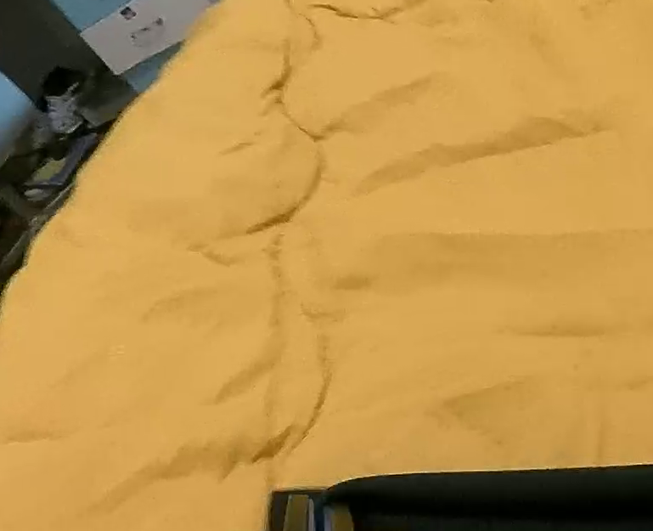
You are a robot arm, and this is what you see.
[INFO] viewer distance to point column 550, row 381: 205 millimetres
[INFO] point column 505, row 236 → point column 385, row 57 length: 167 millimetres
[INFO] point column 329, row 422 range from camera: 228 millimetres
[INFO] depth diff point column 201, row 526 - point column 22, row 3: -1460 millimetres
